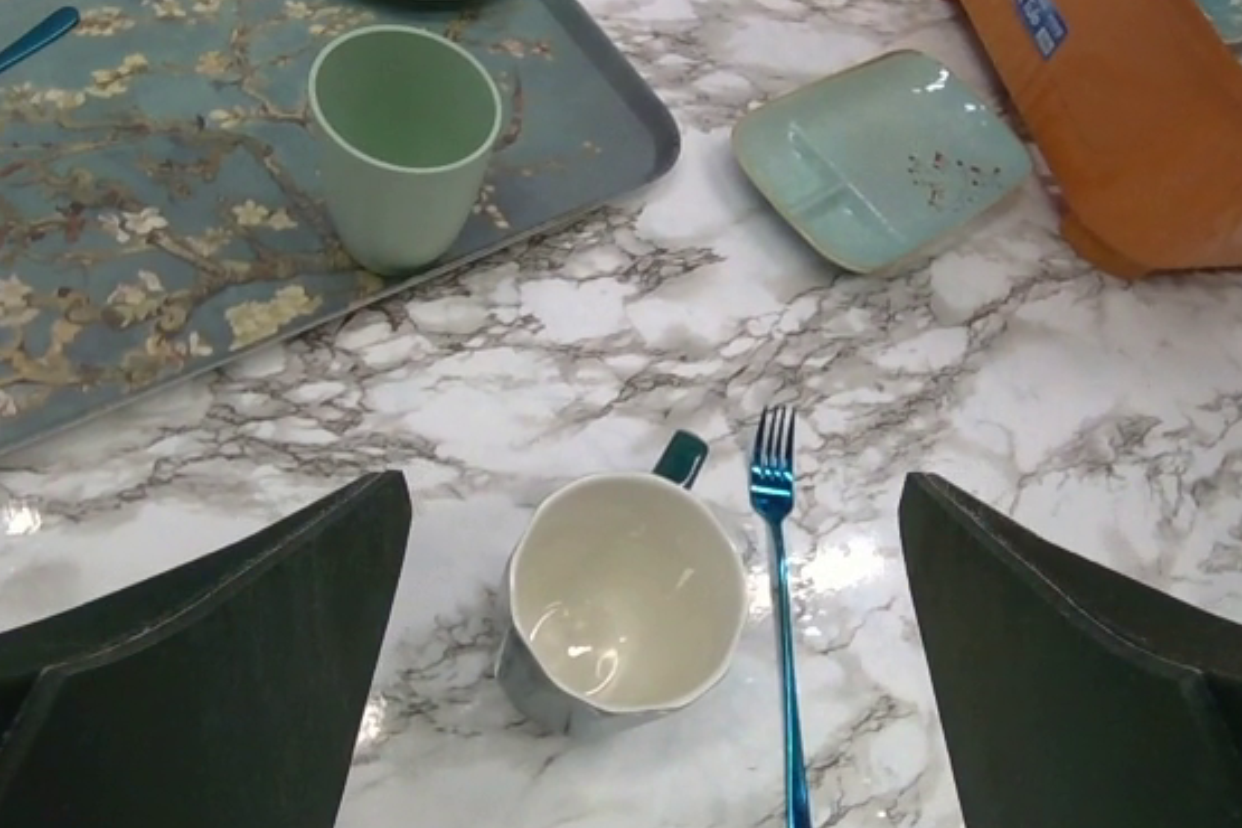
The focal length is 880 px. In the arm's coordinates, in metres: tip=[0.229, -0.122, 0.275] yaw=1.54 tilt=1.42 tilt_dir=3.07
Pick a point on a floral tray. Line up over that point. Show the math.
Floral tray: pixel (155, 240)
Spot straight below the gripper: (492, 739)
Error right in the picture ≈ -0.187 m
Error up in the picture ≈ 0.211 m
Picture right, in the arm's axes = (cos(yaw), sin(yaw)) = (cos(1.54), sin(1.54)) = (0.031, 1.000)
Picture up, in the arm's axes = (-sin(yaw), cos(yaw)) = (-1.000, 0.031)
Move = error right · picture right + error up · picture up = -0.187 · (0.031, 1.000) + 0.211 · (-1.000, 0.031) = (-0.217, -0.180) m
Target = tip + move = (0.229, -0.122) + (-0.217, -0.180) = (0.012, -0.302) m
Distance to move = √((-0.217)² + (-0.180)²) = 0.282 m
Lined up already (within 0.02 m)? 0.282 ≥ 0.02, so no
